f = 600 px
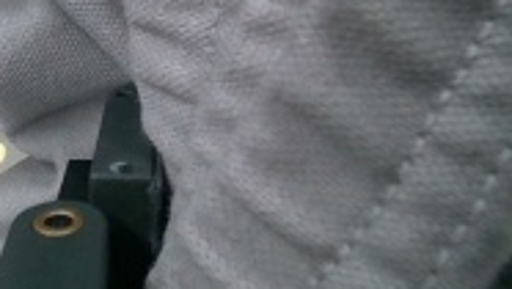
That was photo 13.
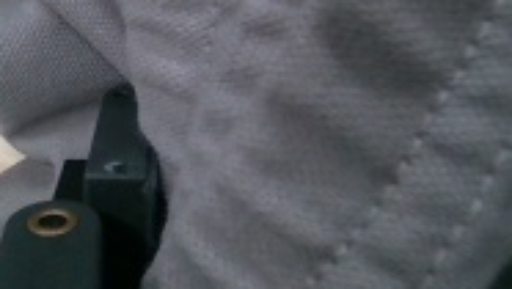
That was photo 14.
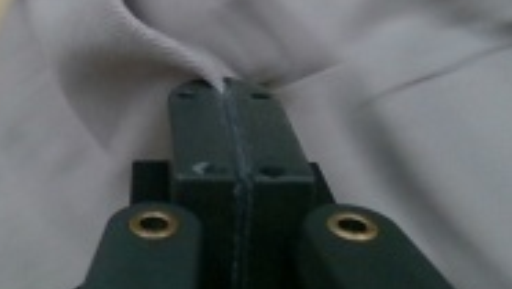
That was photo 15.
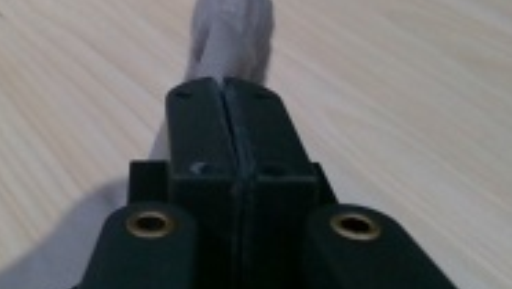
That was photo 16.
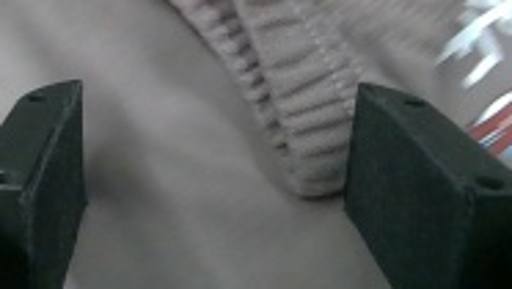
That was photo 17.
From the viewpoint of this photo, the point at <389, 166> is 9 cm away.
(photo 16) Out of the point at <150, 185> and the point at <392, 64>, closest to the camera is the point at <150, 185>.
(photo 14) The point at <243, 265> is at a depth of 7 cm.
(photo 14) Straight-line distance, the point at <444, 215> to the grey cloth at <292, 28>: 2 cm.
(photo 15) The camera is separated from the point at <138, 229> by 7 cm.
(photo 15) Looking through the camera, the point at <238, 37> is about 26 cm away.
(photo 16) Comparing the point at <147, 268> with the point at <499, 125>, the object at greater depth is the point at <499, 125>.
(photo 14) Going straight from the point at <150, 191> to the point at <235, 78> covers 2 cm.
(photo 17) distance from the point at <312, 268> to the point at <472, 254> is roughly 3 cm
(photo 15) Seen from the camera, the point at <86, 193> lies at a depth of 21 cm.
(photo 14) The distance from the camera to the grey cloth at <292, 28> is 6 cm.
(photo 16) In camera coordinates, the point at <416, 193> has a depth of 25 cm.
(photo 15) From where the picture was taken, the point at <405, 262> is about 7 cm away.
